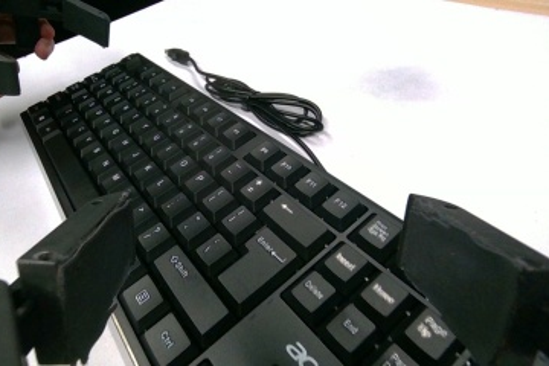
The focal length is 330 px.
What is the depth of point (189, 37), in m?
0.393
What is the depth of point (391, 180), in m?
0.189
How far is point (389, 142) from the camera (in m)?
0.211
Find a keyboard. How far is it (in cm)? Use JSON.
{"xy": [266, 284], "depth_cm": 14.1}
